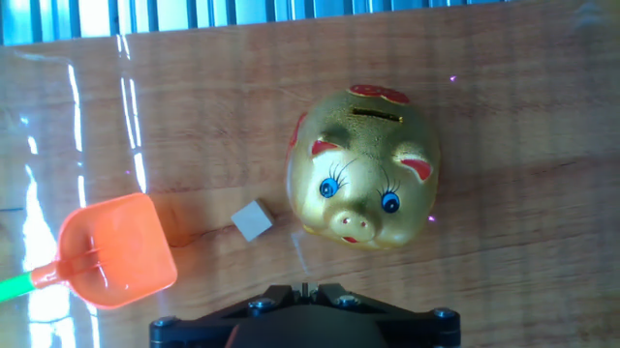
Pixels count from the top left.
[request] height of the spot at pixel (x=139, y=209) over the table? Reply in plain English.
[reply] It's 3.5 centimetres up.
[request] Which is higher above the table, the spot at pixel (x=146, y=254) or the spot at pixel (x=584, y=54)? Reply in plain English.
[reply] It's the spot at pixel (x=146, y=254).
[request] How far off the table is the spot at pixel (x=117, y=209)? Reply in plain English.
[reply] Its height is 2.7 centimetres.
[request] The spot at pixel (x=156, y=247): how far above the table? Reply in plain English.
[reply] It's 3.4 centimetres up.
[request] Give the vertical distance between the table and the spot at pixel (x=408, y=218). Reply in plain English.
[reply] Its height is 13.0 centimetres.
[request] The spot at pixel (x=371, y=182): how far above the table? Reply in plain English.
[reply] It's 14.1 centimetres up.
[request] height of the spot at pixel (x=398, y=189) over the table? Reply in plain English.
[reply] It's 13.7 centimetres up.
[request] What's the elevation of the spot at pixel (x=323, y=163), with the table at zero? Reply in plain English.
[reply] It's 13.3 centimetres up.
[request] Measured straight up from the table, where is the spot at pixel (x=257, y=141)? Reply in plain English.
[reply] Its height is 0.0 centimetres.
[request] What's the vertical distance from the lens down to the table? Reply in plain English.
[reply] It's 44.9 centimetres up.
